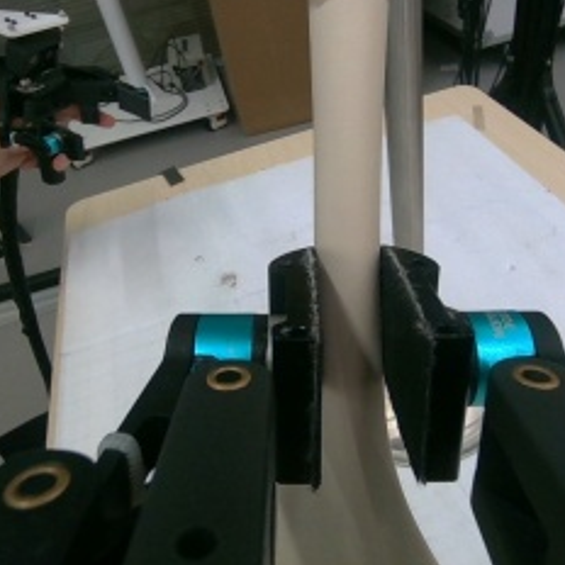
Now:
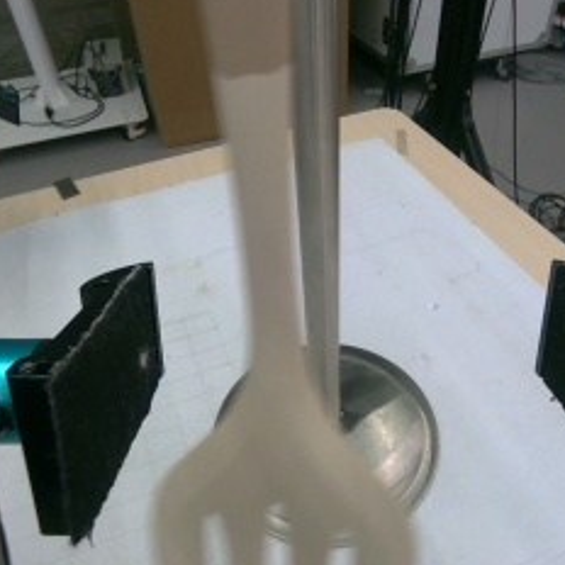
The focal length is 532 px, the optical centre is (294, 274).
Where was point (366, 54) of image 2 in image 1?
[441, 30]
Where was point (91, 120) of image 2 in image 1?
[176, 115]
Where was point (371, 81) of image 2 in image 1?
[446, 57]
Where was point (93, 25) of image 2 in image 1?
[175, 23]
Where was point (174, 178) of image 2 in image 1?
[267, 163]
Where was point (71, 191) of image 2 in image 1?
[177, 178]
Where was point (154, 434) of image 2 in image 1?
hidden
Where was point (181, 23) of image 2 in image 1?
[258, 15]
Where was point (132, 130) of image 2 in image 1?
[215, 121]
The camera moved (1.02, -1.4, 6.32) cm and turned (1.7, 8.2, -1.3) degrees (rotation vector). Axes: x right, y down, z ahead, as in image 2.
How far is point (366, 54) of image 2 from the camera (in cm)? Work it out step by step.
Match in image 1: (441, 30)
Lens distortion: small
Without the rotation = (441, 30) rotated by (-1.7, -8.2, 1.3) degrees = (365, 58)
Disparity in y = 58 - 54 = 4 px, too small to triangulate
Depth by eye ~ 238.7 cm
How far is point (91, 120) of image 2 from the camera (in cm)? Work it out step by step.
Match in image 1: (176, 115)
Lens distortion: small
Without the rotation = (176, 115) rotated by (-1.7, -8.2, 1.3) degrees = (98, 122)
Disparity in x = 98 - 91 = 7 px, too small to triangulate
Depth by eye ~ 203.0 cm
